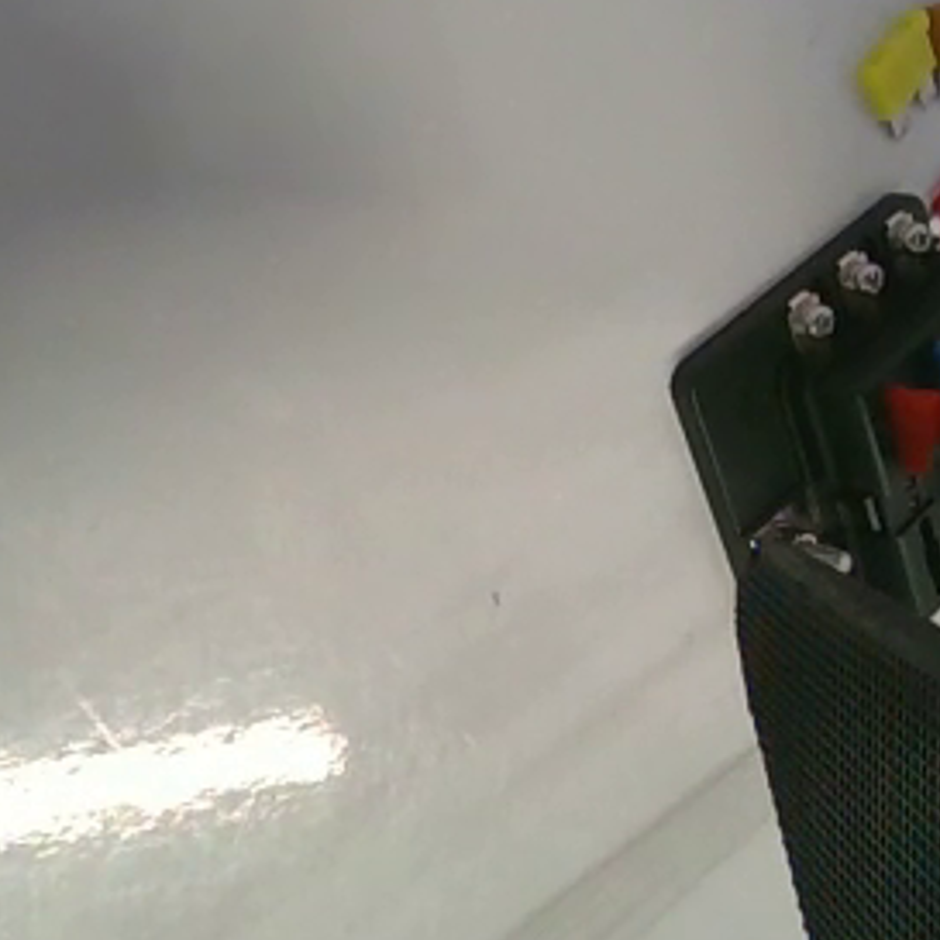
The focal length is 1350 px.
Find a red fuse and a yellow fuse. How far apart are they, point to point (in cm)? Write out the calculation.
Red fuse: pixel (917, 414), depth ~ 23.7 cm
Yellow fuse: pixel (900, 63), depth ~ 25.2 cm
Difference in the image plane ~ 6.6 cm
Depth difference = 25.2 - 23.7 = 1.5 cm
Straight-line distance = sqrt(difference in the image plane**2 + depth difference**2) = sqrt(6.6**2 + 1.5**2) = 6.8 cm
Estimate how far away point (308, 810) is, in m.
0.212
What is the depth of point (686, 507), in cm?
24.6
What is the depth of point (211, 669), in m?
0.198
